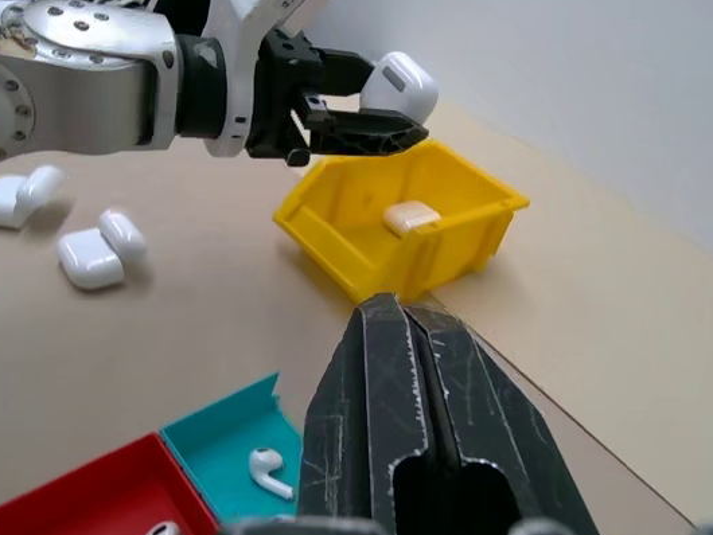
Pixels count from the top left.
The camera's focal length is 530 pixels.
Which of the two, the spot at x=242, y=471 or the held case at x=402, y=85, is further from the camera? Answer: the held case at x=402, y=85
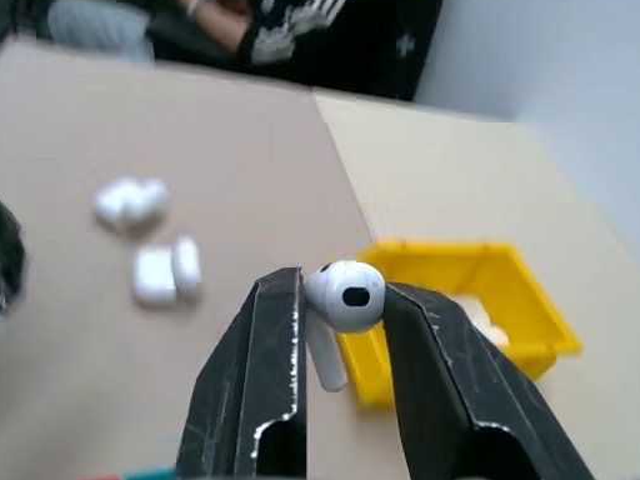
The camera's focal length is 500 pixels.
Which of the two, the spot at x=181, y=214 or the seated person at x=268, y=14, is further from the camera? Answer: the seated person at x=268, y=14
